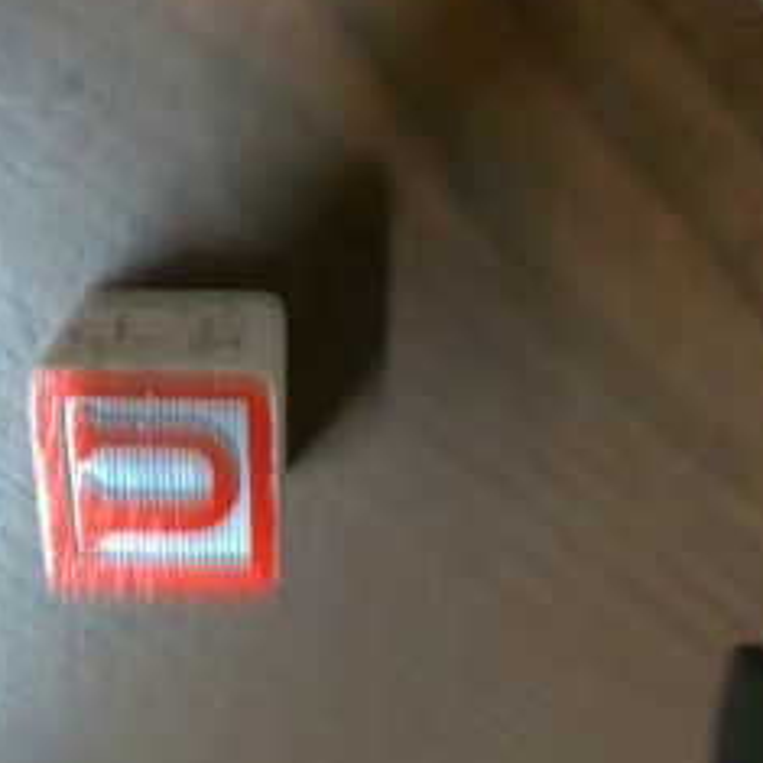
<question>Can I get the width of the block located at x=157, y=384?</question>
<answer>3.0 cm.</answer>
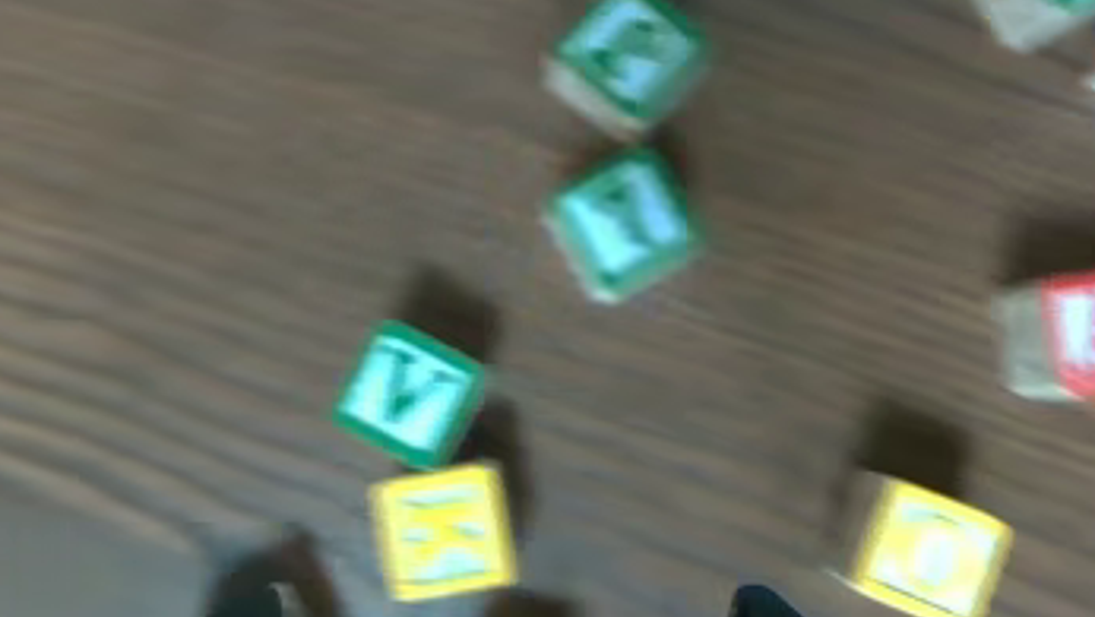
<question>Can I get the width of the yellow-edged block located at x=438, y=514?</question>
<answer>3.4 cm.</answer>
